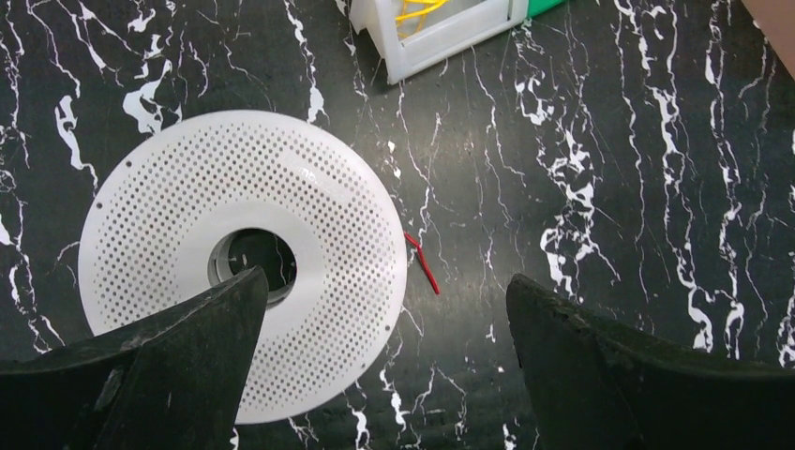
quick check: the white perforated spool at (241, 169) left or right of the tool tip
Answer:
left
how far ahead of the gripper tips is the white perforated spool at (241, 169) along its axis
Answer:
approximately 10.5 cm
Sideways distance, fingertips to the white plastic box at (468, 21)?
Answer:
right 5.9 cm
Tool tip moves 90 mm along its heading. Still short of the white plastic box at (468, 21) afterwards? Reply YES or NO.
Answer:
YES
